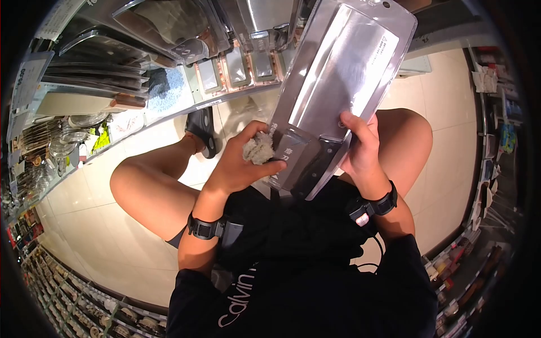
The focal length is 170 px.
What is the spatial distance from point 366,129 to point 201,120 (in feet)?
1.93

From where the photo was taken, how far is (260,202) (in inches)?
16.21

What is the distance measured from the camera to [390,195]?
228 mm

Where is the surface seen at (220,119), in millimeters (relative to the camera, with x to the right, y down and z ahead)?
(-182, -210, 709)

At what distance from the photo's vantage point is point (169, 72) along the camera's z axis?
48.1cm

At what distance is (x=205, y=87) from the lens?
19.20 inches

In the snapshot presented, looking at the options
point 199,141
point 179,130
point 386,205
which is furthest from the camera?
point 179,130

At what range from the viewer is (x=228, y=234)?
0.918ft

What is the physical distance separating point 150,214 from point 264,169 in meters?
0.23

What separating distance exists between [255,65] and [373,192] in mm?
484

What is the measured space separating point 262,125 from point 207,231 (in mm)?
190

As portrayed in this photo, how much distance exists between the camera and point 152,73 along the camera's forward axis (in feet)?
1.55

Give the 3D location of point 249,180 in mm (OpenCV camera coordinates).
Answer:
(-18, 16, 242)

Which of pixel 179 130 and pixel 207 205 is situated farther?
pixel 179 130

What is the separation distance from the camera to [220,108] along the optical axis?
0.70 meters

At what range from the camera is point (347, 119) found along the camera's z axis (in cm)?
18.6

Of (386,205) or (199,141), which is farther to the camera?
(199,141)

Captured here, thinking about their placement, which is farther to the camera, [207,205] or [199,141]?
[199,141]

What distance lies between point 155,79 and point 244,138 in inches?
20.44

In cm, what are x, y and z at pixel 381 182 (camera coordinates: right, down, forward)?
(18.9, 2.3, 23.0)

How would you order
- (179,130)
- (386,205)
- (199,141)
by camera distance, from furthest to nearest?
1. (179,130)
2. (199,141)
3. (386,205)

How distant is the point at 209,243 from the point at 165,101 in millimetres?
507

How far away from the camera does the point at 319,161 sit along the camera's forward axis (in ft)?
0.78
